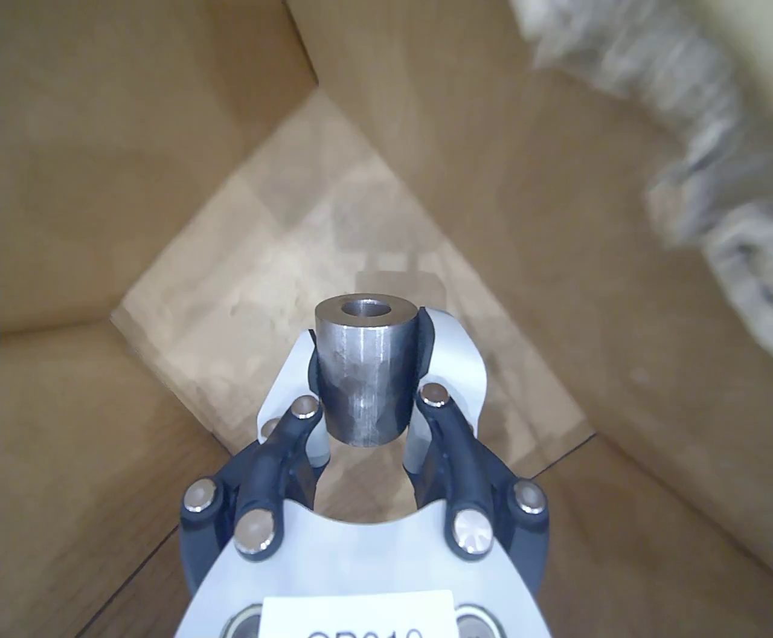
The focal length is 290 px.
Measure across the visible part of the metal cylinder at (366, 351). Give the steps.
Real span: about 5.6 cm
Opposite edges: (366, 294), (366, 446)
Span in pixels = 446 - 294 = 152 px
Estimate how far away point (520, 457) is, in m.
0.194
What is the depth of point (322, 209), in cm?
17.7
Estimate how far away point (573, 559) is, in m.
0.146
